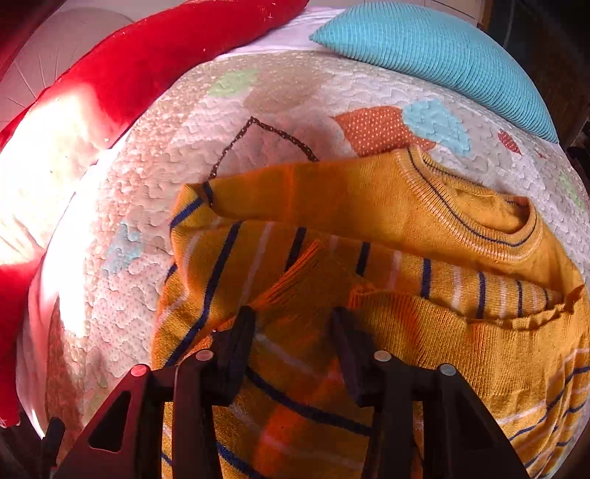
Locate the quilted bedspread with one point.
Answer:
(155, 155)

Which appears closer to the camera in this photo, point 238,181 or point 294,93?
point 238,181

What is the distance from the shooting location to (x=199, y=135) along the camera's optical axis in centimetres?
20.3

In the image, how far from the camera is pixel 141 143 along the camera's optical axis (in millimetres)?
210

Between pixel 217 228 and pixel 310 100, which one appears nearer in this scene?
pixel 217 228

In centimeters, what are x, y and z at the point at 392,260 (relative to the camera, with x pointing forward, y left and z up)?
(11.7, -5.6, -0.4)

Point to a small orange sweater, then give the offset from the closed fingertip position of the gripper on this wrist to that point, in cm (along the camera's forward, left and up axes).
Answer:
(369,228), offset (1.1, -4.9, 5.3)

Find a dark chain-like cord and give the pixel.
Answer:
(252, 120)

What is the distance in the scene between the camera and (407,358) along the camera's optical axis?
91 millimetres

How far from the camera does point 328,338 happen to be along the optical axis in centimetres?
10.3

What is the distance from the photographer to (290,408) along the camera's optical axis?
0.09 m

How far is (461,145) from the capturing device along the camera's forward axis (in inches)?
6.58

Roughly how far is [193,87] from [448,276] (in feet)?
1.23

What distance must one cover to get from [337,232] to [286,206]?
3.8 cm

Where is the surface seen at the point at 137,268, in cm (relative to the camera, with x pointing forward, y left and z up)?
(15.2, 12.4, -1.2)

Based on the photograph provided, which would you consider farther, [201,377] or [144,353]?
[144,353]

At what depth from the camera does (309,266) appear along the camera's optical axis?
0.11 m

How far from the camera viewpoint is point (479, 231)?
12.3cm

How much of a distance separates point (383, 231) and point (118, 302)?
0.683ft

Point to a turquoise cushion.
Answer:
[435, 44]

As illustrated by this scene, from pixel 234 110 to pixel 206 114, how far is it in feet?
0.12
